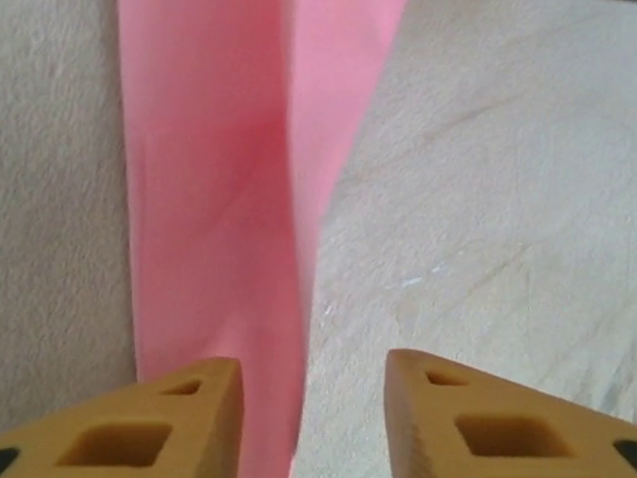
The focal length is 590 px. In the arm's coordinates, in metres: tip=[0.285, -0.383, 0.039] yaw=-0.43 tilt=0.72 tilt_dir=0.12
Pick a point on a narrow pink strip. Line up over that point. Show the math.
Narrow pink strip: at (206, 108)
Where the gripper would land: (242, 336)
Gap right in the image ≈ -0.008 m
Gap up in the image ≈ 0.043 m
Image right, in the arm's axes = (cos(yaw), sin(yaw)) = (cos(-0.43), sin(-0.43)) = (0.909, -0.417)
Image up, in the arm's axes = (-sin(yaw), cos(yaw)) = (0.417, 0.909)
Move = gap right · image right + gap up · image up = -0.008 · (0.909, -0.417) + 0.043 · (0.417, 0.909) = (0.011, 0.042) m
Goal = tip + move = (0.285, -0.383) + (0.011, 0.042) = (0.296, -0.341) m
Length of the move = √(0.011² + 0.042²) = 0.043 m
Lined up to begin with (within 0.02 m)? 0.043 ≥ 0.02, so no
